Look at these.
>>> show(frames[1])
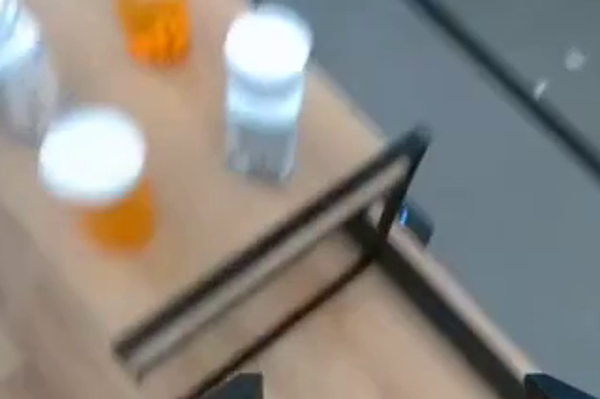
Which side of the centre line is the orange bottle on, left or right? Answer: left
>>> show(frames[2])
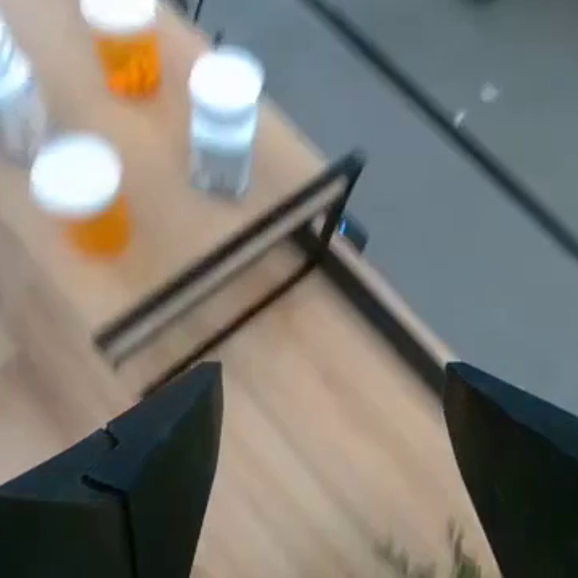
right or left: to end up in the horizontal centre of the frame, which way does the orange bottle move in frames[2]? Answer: right
